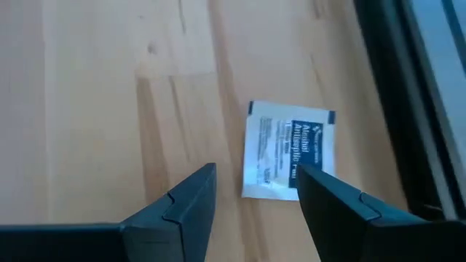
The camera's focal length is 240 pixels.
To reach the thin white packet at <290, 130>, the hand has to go right.
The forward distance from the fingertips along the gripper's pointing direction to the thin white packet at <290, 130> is 27 millimeters.
